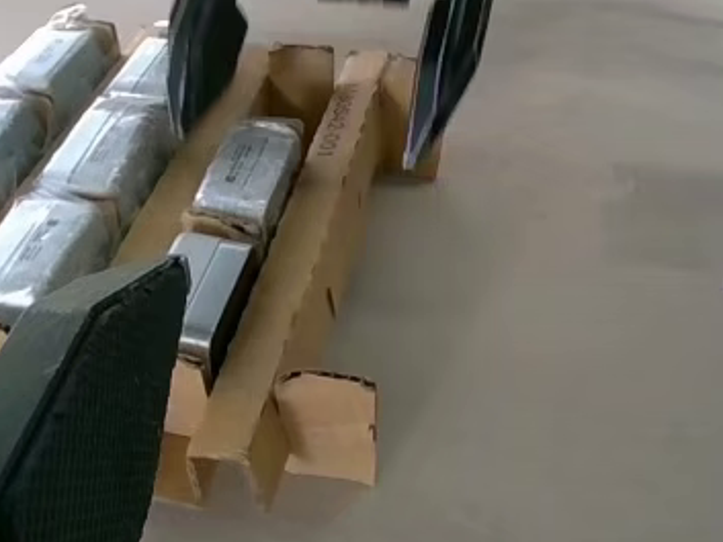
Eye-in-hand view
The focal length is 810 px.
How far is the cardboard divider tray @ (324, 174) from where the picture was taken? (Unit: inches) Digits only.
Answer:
10.2
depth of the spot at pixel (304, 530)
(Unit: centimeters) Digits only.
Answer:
21.4
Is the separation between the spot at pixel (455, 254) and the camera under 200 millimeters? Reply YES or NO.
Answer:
NO
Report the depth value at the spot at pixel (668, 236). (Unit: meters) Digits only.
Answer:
0.287
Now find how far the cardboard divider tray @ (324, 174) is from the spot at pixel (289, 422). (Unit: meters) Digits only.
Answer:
0.086
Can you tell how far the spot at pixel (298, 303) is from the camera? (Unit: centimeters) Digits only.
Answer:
22.3
